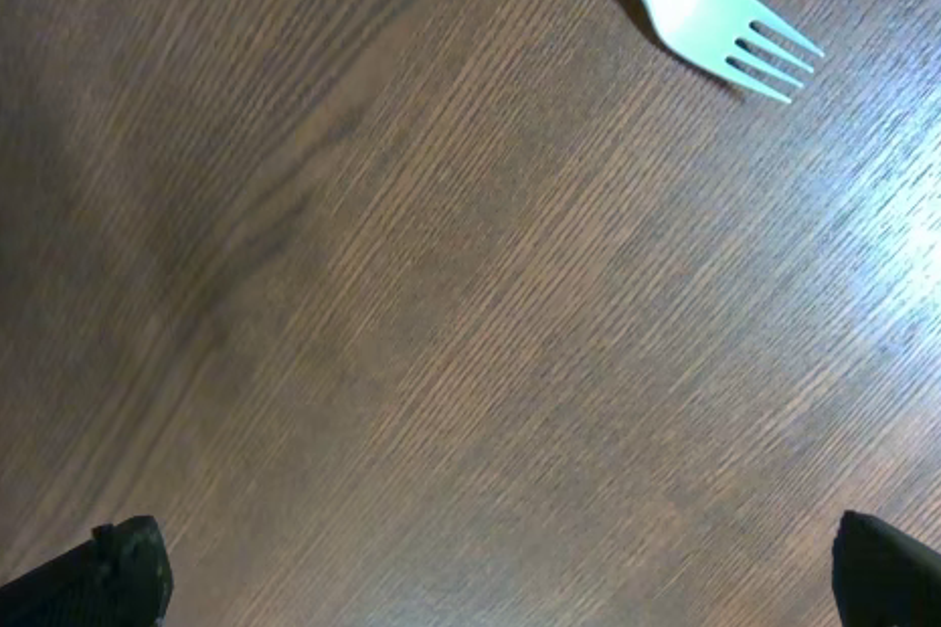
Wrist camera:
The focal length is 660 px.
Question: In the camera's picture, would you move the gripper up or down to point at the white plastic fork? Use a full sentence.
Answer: Per the wrist feed, pointing the jaws at the white plastic fork needs a move up.

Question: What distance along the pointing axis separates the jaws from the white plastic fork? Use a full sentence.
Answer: Looking down the gripper's axis, the fingertips are behind the white plastic fork by 15.2 centimetres.

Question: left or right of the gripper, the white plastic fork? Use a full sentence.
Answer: In the photo, the white plastic fork is found to the right of the gripper.

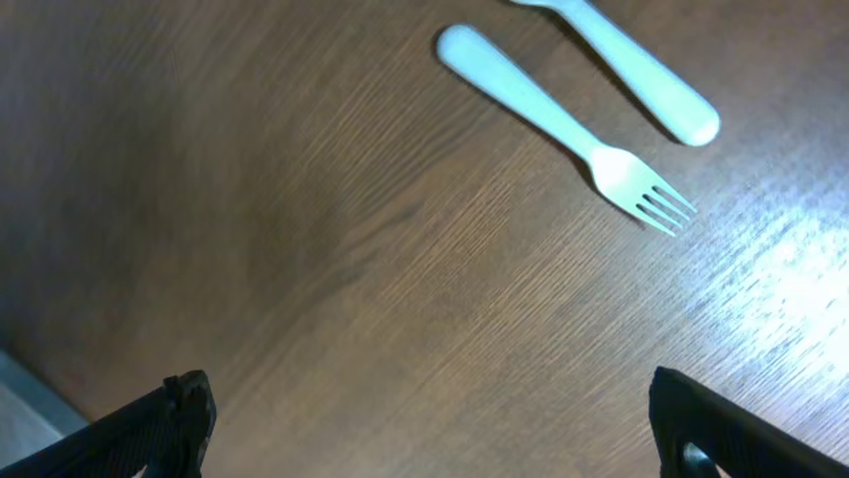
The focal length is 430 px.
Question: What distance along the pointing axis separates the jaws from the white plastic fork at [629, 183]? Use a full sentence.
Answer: Looking down the gripper's axis, the fingertips are behind the white plastic fork at [629, 183] by 14.9 centimetres.

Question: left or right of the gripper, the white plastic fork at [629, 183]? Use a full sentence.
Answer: In the photo, the white plastic fork at [629, 183] is found to the right of the gripper.

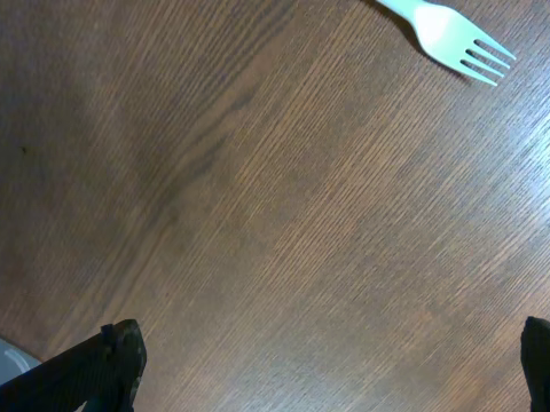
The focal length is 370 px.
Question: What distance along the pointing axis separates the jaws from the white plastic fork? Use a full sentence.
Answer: Looking down the gripper's axis, the fingertips are behind the white plastic fork by 15.2 centimetres.

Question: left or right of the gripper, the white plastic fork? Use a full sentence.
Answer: In the photo, the white plastic fork is found to the right of the gripper.

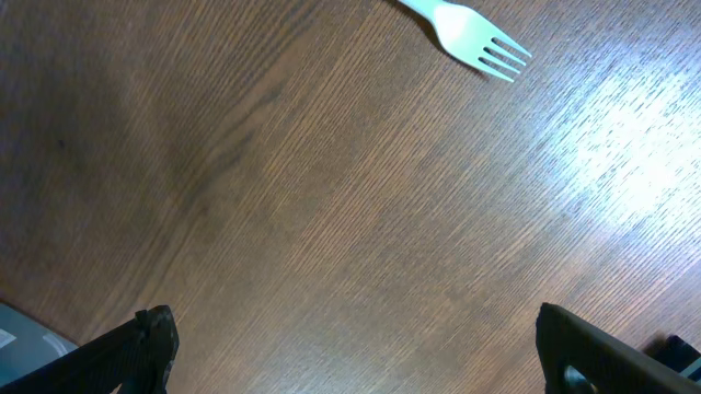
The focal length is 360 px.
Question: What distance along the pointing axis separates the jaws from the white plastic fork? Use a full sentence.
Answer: Looking down the gripper's axis, the fingertips are behind the white plastic fork by 15.2 centimetres.

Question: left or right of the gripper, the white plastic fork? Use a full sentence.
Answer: In the photo, the white plastic fork is found to the right of the gripper.

